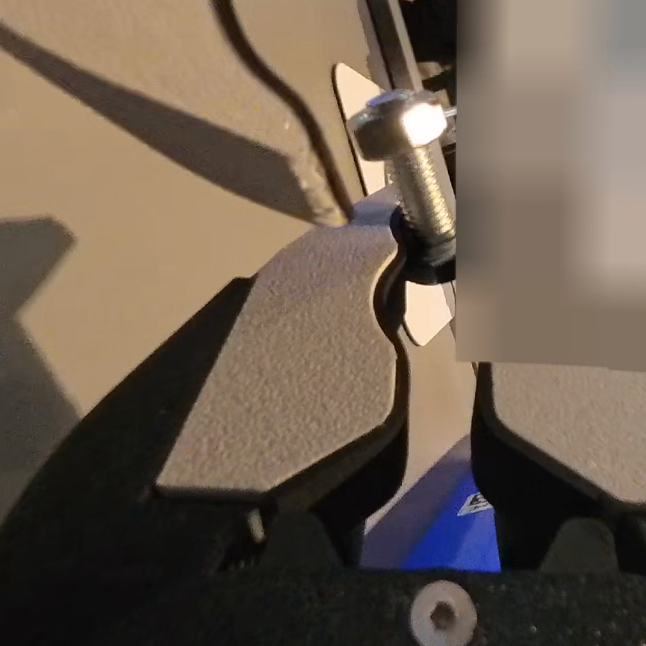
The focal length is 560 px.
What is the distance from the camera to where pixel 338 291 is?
0.311 ft

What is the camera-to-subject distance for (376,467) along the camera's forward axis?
76 millimetres

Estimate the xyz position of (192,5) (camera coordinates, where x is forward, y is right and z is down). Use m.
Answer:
(0.065, -0.014, -0.038)

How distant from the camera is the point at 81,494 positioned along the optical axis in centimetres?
7.4

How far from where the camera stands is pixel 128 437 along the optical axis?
0.258 ft

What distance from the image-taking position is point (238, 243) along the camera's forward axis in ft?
0.815

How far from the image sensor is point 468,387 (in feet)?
1.731

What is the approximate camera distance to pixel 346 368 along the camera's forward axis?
8.2 centimetres

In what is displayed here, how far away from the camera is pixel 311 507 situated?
0.239 feet

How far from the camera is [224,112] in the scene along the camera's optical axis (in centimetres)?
7.2
